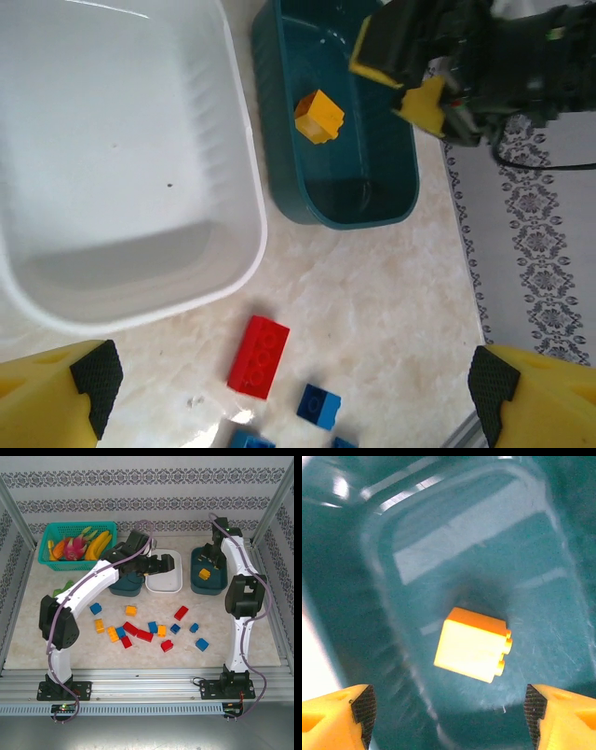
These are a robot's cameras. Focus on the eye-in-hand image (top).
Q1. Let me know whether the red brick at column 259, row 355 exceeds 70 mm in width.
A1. no

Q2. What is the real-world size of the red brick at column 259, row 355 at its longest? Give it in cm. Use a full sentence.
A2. The span of the red brick at column 259, row 355 along its longest direction is 6.4 cm.

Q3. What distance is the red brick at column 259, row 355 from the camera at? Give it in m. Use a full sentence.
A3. The red brick at column 259, row 355 sits 0.314 m from the camera.

